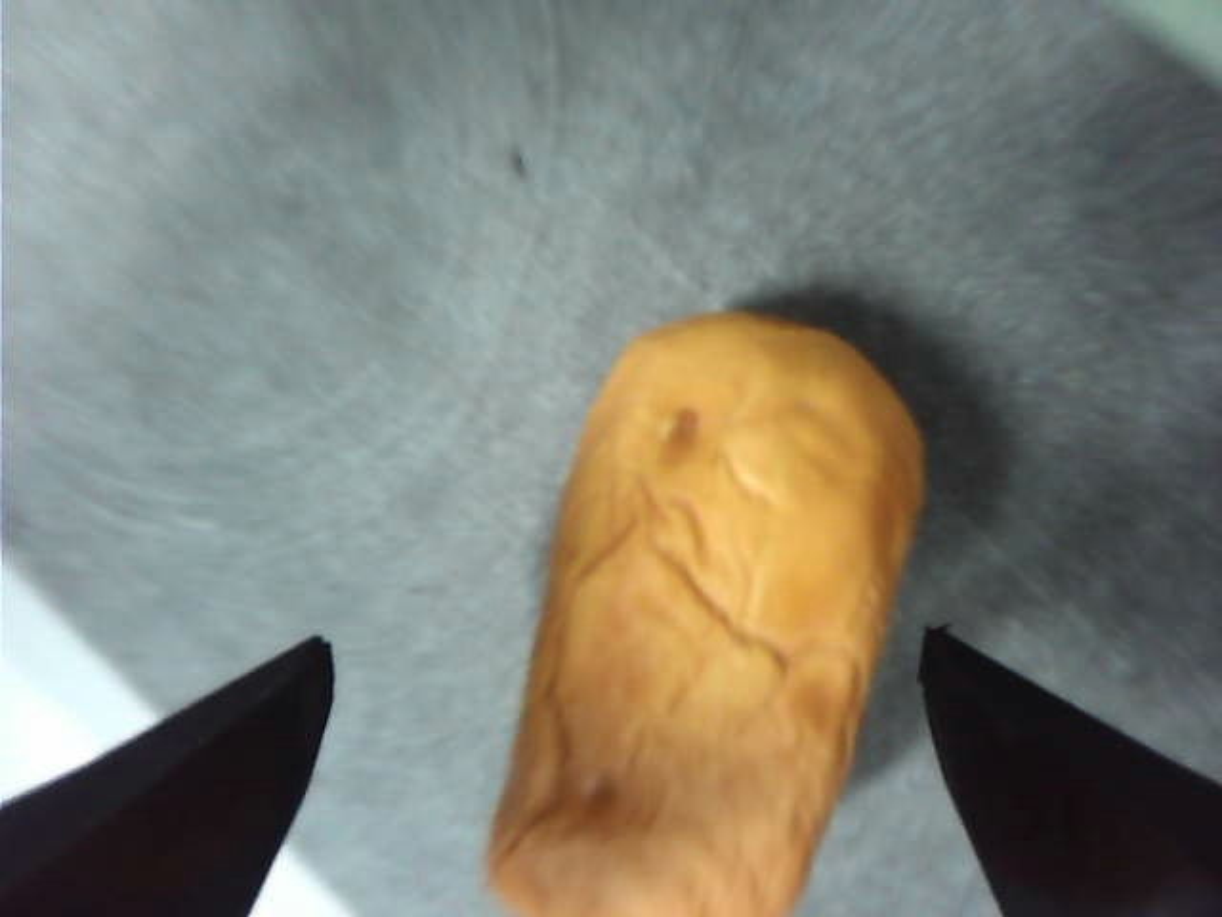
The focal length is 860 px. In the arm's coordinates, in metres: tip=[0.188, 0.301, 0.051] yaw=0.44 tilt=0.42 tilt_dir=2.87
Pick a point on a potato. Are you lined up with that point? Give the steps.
Potato: at (716, 612)
Spot straight below the gripper: (633, 662)
Gap right in the image ~ 0.016 m
Gap up in the image ~ 0.013 m
Image right, in the arm's axes = (cos(yaw), sin(yaw)) = (cos(0.44), sin(0.44)) = (0.905, 0.426)
Image up, in the arm's axes = (-sin(yaw), cos(yaw)) = (-0.426, 0.905)
Move = gap right * image right + gap up * image up = 0.016 * (0.905, 0.426) + 0.013 * (-0.426, 0.905) = (0.009, 0.019) m
New position = tip + move = (0.188, 0.301) + (0.009, 0.019) = (0.197, 0.320) m
Length of the move = sqrt(0.009**2 + 0.019**2) = 0.021 m
Lined up (within 0.02 m)? 0.021 >= 0.02, so no
